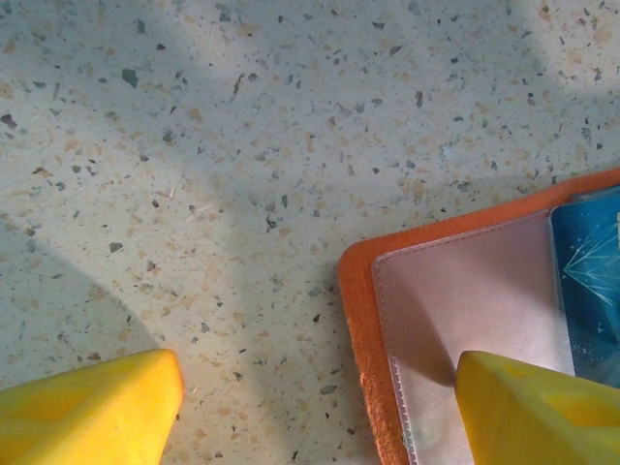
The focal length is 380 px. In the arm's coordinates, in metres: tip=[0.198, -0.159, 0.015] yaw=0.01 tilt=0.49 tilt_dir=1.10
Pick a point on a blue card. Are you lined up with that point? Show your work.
Blue card: at (584, 225)
Spot straight below the gripper: (308, 360)
Gap right in the picture ~ 0.076 m
Gap up in the picture ~ 0.035 m
Picture right, in the arm's axes = (cos(yaw), sin(yaw)) = (cos(0.01), sin(0.01)) = (1.000, 0.010)
Picture up, in the arm's axes = (-sin(yaw), cos(yaw)) = (-0.010, 1.000)
Move = gap right * picture right + gap up * picture up = 0.076 * (1.000, 0.010) + 0.035 * (-0.010, 1.000) = (0.076, 0.036) m
Goal = tip + move = (0.198, -0.159) + (0.076, 0.036) = (0.274, -0.123) m
Distance to move = sqrt(0.076**2 + 0.036**2) = 0.084 m
Lined up (within 0.02 m)? 0.084 >= 0.02, so no
